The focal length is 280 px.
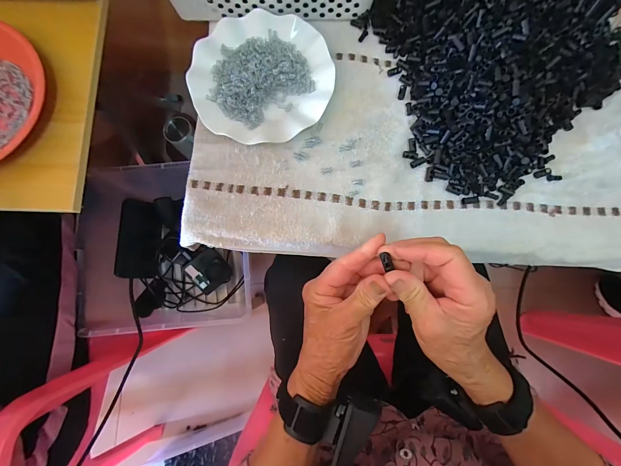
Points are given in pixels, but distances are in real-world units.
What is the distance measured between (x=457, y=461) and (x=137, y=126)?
0.968 meters

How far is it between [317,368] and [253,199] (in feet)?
0.691

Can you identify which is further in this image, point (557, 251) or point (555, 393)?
point (555, 393)

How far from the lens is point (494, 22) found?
0.339m

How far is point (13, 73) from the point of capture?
1.127 feet

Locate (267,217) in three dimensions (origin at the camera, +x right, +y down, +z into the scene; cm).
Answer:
(-5.4, -2.0, 35.5)

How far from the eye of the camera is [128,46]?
27.77 inches

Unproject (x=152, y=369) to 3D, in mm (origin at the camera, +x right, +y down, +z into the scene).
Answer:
(-469, 406, 845)

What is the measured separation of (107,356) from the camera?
0.503 m

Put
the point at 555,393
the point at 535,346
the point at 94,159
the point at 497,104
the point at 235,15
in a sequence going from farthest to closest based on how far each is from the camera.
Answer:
the point at 535,346, the point at 555,393, the point at 94,159, the point at 235,15, the point at 497,104

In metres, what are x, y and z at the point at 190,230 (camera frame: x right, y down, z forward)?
(-0.150, -0.004, 0.353)

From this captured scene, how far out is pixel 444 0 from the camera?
350mm

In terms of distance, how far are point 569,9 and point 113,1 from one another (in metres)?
0.867

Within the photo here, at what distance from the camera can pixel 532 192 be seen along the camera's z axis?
35.9 cm

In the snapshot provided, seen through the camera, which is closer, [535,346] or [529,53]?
[529,53]

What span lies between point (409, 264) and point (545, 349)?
691 millimetres

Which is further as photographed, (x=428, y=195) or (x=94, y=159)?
(x=94, y=159)

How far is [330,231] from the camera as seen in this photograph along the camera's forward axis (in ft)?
1.150

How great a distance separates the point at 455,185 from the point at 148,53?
2.743 feet

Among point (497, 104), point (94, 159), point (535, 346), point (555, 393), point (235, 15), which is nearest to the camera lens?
point (497, 104)

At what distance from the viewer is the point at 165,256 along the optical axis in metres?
0.612

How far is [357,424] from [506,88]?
40.1cm

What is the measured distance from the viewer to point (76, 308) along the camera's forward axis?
47.5cm
